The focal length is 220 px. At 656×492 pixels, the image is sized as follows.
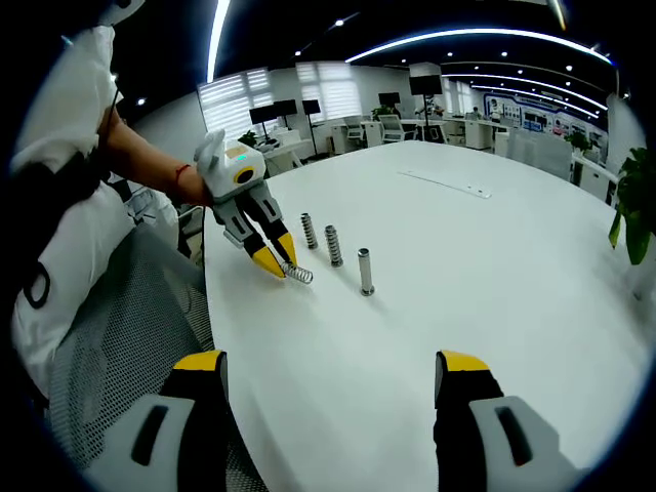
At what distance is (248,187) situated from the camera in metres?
0.27

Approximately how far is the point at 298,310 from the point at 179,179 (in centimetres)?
25.9

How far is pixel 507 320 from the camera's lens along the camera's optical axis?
17.1 centimetres

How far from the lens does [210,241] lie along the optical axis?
1.541 feet

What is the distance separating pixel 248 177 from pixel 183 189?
118 mm

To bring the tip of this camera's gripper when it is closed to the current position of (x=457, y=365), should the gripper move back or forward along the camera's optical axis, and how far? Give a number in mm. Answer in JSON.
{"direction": "back", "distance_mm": 65}

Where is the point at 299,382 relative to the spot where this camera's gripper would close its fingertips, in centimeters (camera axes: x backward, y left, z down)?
(-4.9, 3.4, 5.9)

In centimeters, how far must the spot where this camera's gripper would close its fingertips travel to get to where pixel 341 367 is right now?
7.3

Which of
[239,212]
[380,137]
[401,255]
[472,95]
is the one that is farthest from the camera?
[472,95]

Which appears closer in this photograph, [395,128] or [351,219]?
[351,219]

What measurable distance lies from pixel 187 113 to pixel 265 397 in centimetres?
507.0

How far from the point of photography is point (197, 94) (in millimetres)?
2890

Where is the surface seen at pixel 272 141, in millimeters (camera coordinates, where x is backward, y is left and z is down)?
(-2123, 675, -1253)

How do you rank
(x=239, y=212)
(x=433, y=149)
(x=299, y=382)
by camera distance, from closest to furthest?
(x=299, y=382) < (x=239, y=212) < (x=433, y=149)

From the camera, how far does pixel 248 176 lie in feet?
0.78

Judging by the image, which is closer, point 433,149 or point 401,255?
point 401,255

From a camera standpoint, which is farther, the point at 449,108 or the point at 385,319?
the point at 449,108

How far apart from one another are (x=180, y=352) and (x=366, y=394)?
230mm

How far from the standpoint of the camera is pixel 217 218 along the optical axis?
0.26 meters

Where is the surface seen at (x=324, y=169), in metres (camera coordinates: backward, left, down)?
(-0.790, 0.031, -0.325)

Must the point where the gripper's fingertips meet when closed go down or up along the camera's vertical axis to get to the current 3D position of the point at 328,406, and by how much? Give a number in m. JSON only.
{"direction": "down", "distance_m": 0.070}

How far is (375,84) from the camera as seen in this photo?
14.961 ft

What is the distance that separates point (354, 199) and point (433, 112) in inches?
170.92

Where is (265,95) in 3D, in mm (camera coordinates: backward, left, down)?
(-3660, 1462, -3482)

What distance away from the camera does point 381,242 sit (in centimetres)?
33.3

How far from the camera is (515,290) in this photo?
0.643 feet

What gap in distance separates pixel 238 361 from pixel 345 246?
22.9 cm
